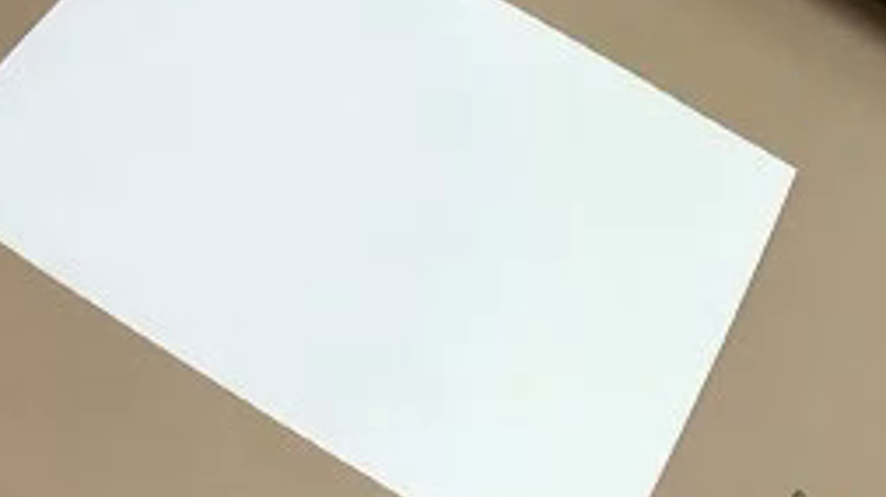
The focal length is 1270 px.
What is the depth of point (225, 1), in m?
0.514
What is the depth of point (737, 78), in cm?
54.0
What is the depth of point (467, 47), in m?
0.523
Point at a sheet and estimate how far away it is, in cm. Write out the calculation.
Position in the image: (457, 250)
Opposite edges: (49, 13), (696, 390)
Size in pixels = √((696 - 49)² + (390 - 13)²) = 749 px
Real size ≈ 29.4 cm
Depth = focal length · real size / size in pixels = 1270 · 29.4 / 749 = 49.9 cm
